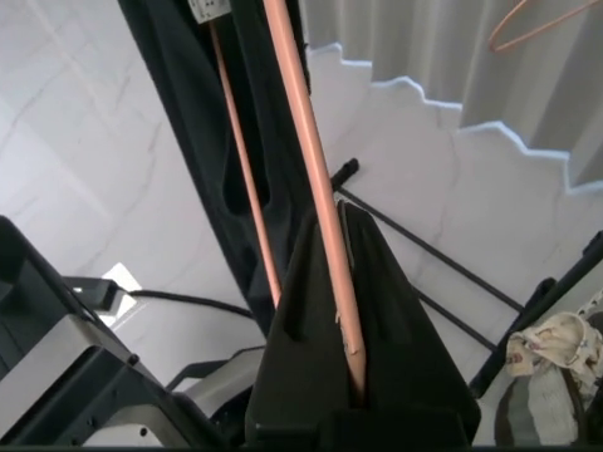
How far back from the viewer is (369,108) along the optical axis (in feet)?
5.229

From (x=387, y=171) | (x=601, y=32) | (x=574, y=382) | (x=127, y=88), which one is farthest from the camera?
(x=127, y=88)

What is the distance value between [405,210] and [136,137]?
1.130 metres

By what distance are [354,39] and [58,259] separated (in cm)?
141.2

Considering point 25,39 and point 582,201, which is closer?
point 582,201

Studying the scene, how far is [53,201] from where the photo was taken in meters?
1.566

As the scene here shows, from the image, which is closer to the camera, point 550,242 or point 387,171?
point 550,242

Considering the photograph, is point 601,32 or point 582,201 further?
point 582,201

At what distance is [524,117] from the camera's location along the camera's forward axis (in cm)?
133.7

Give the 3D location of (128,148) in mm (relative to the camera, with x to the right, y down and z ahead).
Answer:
(-707, -316, 1650)

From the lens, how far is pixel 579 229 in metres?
1.220

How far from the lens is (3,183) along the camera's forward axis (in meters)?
1.662

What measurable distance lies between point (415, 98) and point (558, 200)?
63.8 cm

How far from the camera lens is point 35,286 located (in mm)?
462

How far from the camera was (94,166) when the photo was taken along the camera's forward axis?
162.8 cm

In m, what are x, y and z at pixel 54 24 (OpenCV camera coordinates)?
(-1.377, -1.125, 2.231)

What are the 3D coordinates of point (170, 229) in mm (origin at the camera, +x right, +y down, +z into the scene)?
(-460, 11, 1419)

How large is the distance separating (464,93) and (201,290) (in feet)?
3.768

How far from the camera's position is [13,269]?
473 millimetres

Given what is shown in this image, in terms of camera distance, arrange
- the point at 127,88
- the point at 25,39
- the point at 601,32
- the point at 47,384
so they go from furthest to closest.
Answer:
the point at 25,39, the point at 127,88, the point at 601,32, the point at 47,384

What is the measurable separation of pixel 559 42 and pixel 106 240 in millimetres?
1539

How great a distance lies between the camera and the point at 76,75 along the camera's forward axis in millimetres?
1959

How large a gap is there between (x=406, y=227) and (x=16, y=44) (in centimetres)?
232.1
